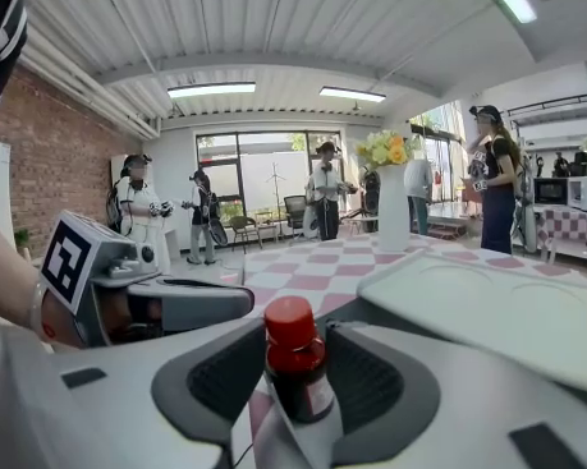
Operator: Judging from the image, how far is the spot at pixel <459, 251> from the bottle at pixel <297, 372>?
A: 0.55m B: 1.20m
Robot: A
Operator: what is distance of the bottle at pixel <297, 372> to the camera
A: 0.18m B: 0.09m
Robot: B
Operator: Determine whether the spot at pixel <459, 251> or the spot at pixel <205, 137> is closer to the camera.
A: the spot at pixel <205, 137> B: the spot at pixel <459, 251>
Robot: B
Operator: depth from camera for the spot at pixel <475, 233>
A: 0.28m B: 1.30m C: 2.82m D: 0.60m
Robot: C
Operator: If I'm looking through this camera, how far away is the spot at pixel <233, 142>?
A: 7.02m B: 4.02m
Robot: B
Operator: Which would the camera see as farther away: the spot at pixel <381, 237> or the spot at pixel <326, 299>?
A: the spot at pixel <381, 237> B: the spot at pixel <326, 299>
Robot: A
